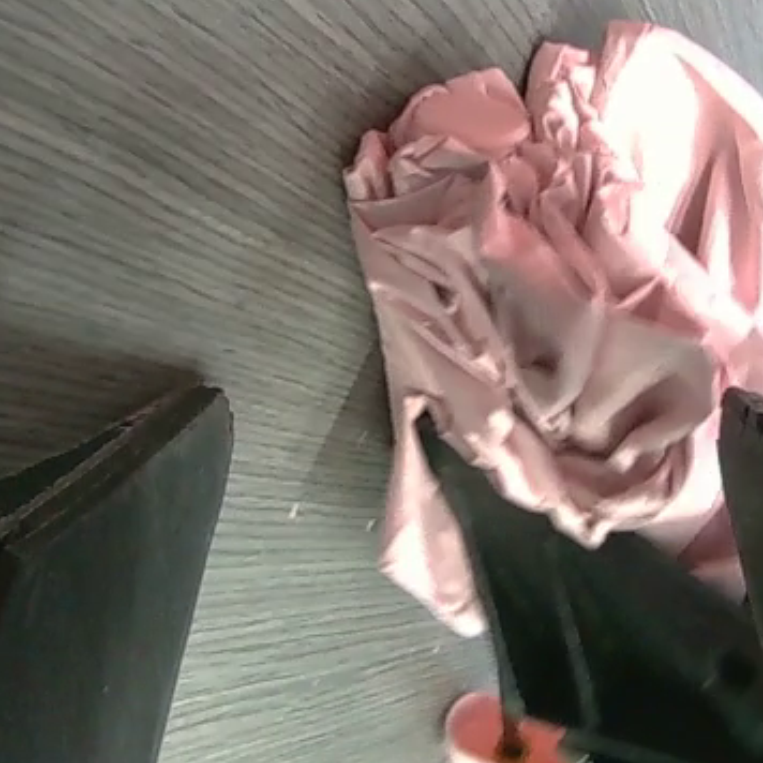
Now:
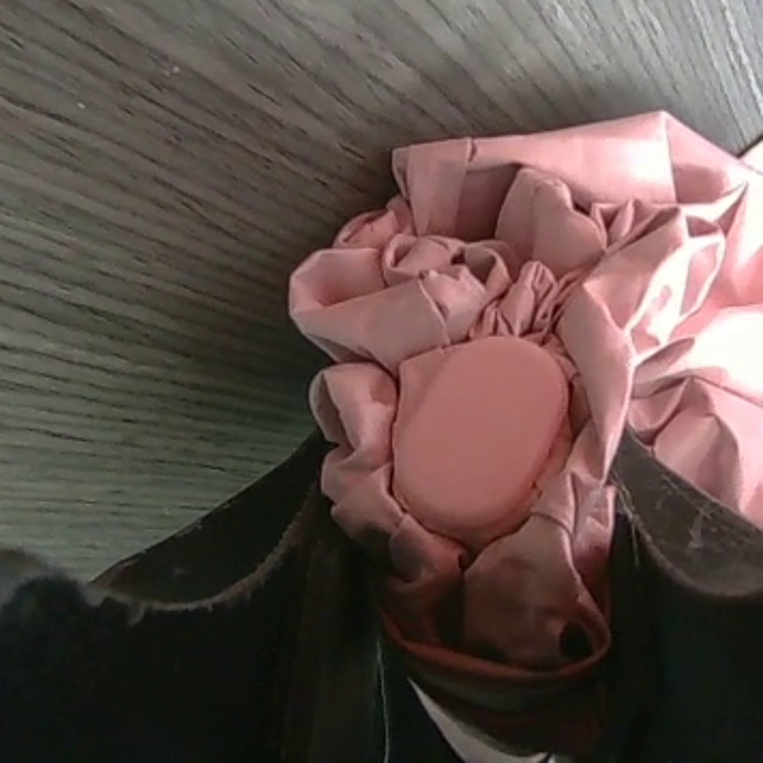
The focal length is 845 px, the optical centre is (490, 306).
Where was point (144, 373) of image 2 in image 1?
[248, 254]
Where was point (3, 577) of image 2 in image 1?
on the gripper
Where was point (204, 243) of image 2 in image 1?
[286, 146]
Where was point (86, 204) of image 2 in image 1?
[214, 107]
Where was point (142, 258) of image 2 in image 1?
[247, 154]
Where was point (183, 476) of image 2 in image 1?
[273, 354]
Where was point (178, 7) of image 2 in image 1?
out of view
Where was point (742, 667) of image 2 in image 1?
on the gripper
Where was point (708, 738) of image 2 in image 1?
on the gripper
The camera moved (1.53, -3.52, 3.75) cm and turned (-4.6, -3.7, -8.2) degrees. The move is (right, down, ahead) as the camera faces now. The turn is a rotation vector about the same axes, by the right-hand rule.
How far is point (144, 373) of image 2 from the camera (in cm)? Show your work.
Match in image 1: (248, 254)
Lens distortion: small
With the camera's turn undone = (248, 254) rotated by (4.6, 3.7, 8.2) degrees = (318, 157)
Shift in y = 157 - 373 = -216 px
Pixels from centre = 157 - 306 = -149 px
Depth = (focal length × move down - pixels from centre × move ahead) / shift = (845 × (-3.52) - (-149) × 3.75) / (-216) = (-2974.4 - (-558.75)) / (-216) = -2415.65 / (-216) = 11.2 cm
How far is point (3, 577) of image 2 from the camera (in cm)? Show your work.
Match in image 1: it moves with the camera, so can't triangulate
Depth ≈ 3.3 cm
